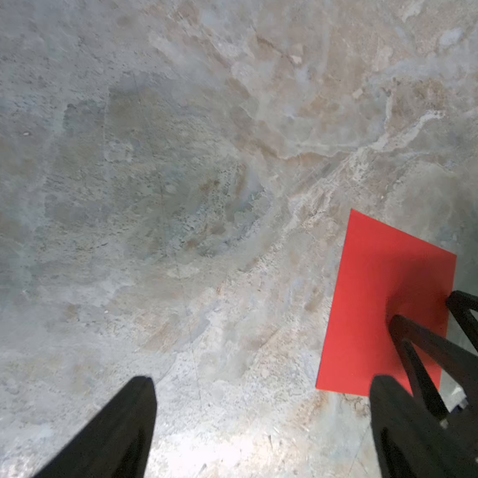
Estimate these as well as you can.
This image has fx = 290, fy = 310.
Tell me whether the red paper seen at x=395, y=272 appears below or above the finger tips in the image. above
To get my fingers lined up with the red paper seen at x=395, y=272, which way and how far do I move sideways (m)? right: 0.107
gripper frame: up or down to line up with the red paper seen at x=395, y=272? down
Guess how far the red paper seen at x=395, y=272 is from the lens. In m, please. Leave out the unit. 0.229
